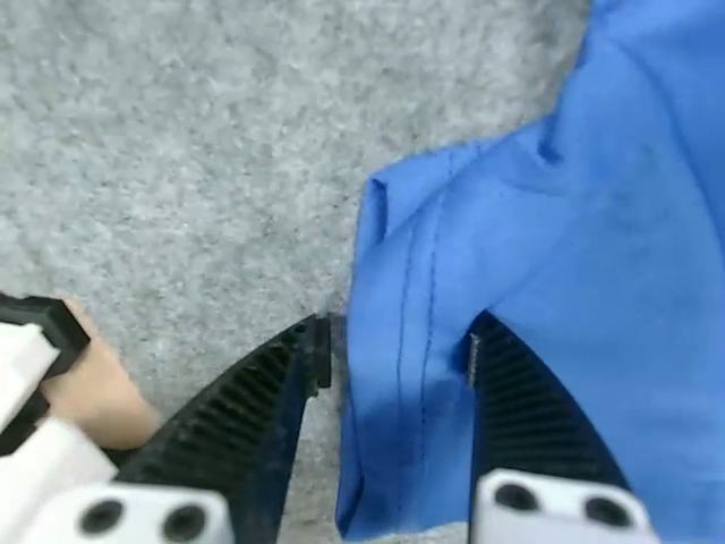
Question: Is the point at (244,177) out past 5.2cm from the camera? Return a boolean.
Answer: true

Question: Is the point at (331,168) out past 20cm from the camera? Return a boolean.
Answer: false

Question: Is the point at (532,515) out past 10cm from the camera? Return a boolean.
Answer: false

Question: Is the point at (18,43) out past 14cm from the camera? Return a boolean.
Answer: false

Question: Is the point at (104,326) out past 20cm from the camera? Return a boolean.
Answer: false

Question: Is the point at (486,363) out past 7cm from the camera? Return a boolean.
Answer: true

